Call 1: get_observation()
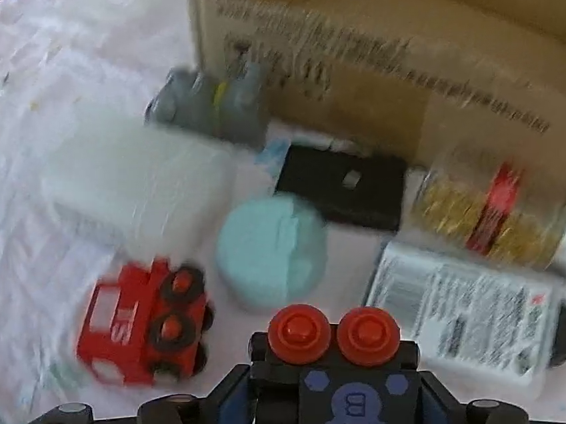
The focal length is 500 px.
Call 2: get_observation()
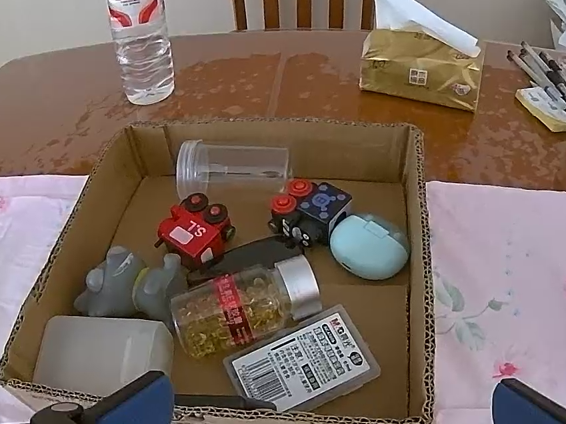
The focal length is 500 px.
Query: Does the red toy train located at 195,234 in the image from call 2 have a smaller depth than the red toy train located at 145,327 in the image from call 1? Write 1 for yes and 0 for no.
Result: 0
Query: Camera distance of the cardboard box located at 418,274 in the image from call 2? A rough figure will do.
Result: 31 cm
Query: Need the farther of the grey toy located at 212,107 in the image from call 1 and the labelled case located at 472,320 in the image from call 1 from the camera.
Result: the grey toy
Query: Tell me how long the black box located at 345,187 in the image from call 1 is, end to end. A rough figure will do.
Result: 7 cm
